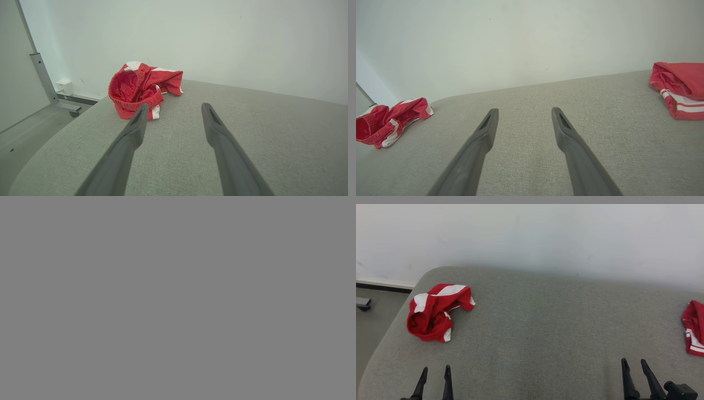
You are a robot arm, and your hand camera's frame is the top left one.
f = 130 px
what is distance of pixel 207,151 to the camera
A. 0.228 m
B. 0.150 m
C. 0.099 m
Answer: A
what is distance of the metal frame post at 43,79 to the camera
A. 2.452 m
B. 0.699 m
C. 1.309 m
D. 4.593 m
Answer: B
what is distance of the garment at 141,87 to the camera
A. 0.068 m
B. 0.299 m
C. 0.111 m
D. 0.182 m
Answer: B
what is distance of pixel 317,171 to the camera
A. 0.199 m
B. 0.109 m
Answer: A
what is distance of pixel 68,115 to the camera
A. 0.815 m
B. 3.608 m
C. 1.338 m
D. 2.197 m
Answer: A
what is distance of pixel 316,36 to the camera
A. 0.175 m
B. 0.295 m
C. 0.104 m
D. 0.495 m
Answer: D
